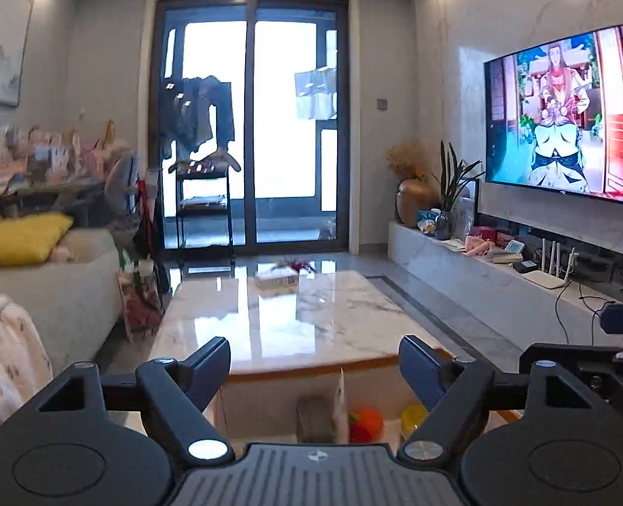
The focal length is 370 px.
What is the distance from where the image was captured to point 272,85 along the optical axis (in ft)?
9.197

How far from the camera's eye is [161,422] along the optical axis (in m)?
0.069

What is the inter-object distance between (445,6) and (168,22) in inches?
87.05

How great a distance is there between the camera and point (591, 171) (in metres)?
1.064

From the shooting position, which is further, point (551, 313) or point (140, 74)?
point (140, 74)

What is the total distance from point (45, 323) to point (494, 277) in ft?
5.874

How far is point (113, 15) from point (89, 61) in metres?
0.437

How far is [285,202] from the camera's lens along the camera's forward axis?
3084mm

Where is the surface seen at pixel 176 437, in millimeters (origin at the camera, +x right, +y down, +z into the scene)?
(-27, 37, 63)

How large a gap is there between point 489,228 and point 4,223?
2.549m

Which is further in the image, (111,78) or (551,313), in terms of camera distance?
(111,78)

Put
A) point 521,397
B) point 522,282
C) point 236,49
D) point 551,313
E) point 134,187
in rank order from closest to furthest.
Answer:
point 521,397, point 551,313, point 522,282, point 134,187, point 236,49

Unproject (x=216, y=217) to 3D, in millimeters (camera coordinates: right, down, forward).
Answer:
(-755, -282, 2864)

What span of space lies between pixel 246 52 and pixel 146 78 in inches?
33.02

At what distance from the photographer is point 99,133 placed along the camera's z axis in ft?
8.122

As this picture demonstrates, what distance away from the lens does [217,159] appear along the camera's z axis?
2.608m

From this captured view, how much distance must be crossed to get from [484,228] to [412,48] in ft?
5.754

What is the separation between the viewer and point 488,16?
5.433 feet

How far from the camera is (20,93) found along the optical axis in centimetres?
166.4

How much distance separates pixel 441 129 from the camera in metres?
2.387

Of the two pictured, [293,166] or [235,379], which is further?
[293,166]

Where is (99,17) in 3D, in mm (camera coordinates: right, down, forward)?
(-1782, -1977, 2228)

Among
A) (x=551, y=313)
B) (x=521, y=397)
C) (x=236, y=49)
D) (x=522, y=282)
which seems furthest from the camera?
(x=236, y=49)
